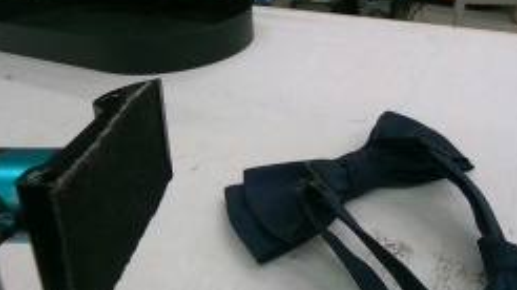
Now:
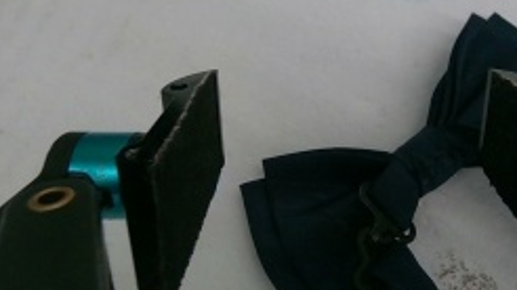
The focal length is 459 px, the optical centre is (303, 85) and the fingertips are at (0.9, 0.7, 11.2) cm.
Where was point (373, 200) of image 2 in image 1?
[314, 169]
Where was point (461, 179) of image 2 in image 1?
[385, 195]
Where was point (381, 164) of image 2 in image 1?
[325, 162]
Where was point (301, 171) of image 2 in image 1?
[271, 174]
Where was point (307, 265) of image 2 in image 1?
[267, 220]
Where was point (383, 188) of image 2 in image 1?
[323, 166]
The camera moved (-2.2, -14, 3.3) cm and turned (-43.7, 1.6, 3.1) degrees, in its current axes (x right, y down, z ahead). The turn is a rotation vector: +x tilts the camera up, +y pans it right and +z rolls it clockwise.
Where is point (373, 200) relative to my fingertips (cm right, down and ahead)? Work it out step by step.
Same point in image 1: (314, 169)
Lens distortion: small
Corrected for the turn = (314, 169) rotated by (43.7, -1.6, -3.1) degrees = (295, -217)
Parallax in y = -217 - 200 = -417 px
Pixels from centre = -217 - 85 = -302 px
Depth = (focal length · move down - pixels from centre · move ahead) / parallax = (459 · (-14) - (-302) · 3.3) / (-417) = (-6426 - (-996.6)) / (-417) = -5429.4 / (-417) = 13.0 cm
Right of the camera = (x - centre x) · depth / focal length = (373 - 303) · 13.0 / 459 = 2.0 cm
Down from the camera = (y - centre y) · depth / focal length = (200 - 85) · 13.0 / 459 = 3.3 cm
Offset = (right, down, depth) - fingertips = (2.0, 3.3, 13.0) - (0.9, 0.7, 11.2) = (1.1, 2.6, 1.8) cm
Would the fingertips close on that exact spot? no
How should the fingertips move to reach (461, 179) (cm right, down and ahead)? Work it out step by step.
Same point in image 1: (385, 195)
Lens distortion: small
Corrected for the turn = (385, 195) rotated by (43.7, -1.6, -3.1) degrees = (377, -187)
Parallax in y = -187 - 179 = -366 px
Pixels from centre = -187 - 85 = -272 px
Depth = (focal length · move down - pixels from centre · move ahead) / parallax = (459 · (-14) - (-272) · 3.3) / (-366) = (-6426 - (-897.6)) / (-366) = -5528.4 / (-366) = 15.1 cm
Right of the camera = (x - centre x) · depth / focal length = (461 - 303) · 15.1 / 459 = 5.2 cm
Down from the camera = (y - centre y) · depth / focal length = (179 - 85) · 15.1 / 459 = 3.1 cm
Offset = (right, down, depth) - fingertips = (5.2, 3.1, 15.1) - (0.9, 0.7, 11.2) = (4.3, 2.4, 3.9) cm
Would the fingertips close on that exact spot? no
